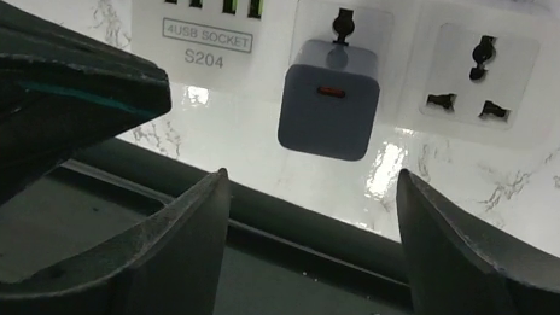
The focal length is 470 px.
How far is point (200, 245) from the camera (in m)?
0.11
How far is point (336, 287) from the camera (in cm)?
24.5
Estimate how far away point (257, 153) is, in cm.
22.3
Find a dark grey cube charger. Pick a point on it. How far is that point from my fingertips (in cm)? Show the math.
Where the fingertips would meet: at (311, 185), depth ≈ 14.9 cm
Dark grey cube charger: at (332, 85), depth ≈ 13.8 cm
Forward = object depth - fingertip depth = 13.8 - 14.9 = -1.1 cm
Right of the fingertips ≈ 0.6 cm
Down from the fingertips ≈ -3.1 cm
Straight-line distance = √(forward² + right² + down²) = √((-1.1)² + 0.6² + (-3.1)²) = 3.3 cm
